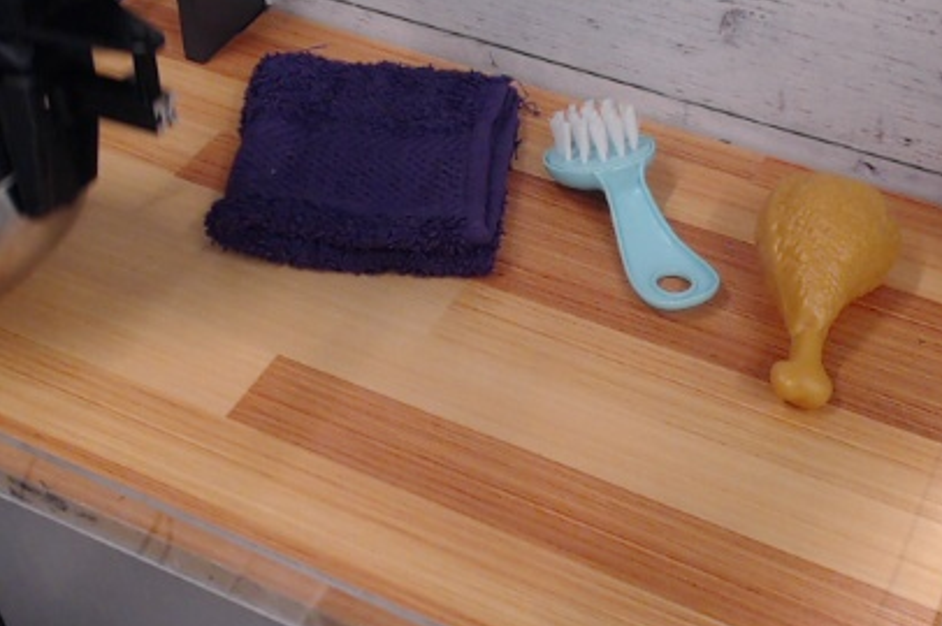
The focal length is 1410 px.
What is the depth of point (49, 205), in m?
0.424
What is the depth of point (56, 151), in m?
0.412
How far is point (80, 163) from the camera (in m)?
0.436
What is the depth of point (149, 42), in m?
0.385
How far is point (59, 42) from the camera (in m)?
0.405
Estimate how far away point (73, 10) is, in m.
0.397
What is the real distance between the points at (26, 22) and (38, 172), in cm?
4.7
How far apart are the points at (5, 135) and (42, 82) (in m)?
0.037
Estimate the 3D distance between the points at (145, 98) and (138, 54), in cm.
1.3
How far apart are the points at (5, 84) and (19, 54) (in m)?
0.018
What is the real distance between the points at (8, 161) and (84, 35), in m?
0.065
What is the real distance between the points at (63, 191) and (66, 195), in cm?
0.2
